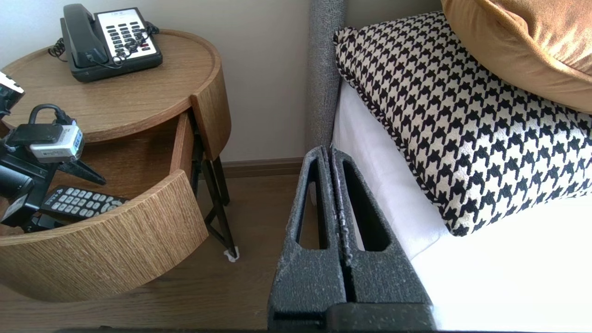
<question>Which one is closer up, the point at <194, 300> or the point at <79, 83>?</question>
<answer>point at <79, 83></answer>
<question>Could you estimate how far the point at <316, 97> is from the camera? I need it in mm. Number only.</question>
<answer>642</answer>
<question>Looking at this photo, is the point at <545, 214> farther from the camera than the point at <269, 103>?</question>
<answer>nope</answer>
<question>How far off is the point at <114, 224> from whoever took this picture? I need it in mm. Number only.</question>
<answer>326</answer>
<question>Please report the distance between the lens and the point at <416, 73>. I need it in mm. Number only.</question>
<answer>379</answer>
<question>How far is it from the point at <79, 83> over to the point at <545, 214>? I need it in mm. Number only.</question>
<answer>746</answer>
